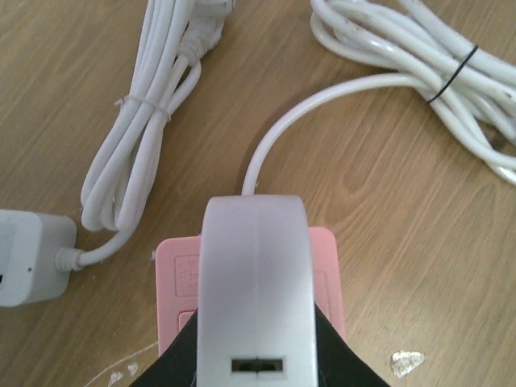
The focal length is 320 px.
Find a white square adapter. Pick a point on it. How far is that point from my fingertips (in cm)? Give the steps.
Where the fingertips would meet: pixel (259, 310), depth ≈ 9.5 cm
White square adapter: pixel (33, 237), depth ≈ 16.3 cm
Ahead = object depth - fingertip depth = 16.3 - 9.5 = 6.8 cm
Right of the fingertips ≈ -11.7 cm
Down from the fingertips ≈ -1.3 cm
Total distance = √(ahead² + right² + down²) = √(6.8² + (-11.7)² + (-1.3)²) = 13.6 cm
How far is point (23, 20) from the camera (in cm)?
21.9
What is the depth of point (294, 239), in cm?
7.1
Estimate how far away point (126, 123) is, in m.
0.168
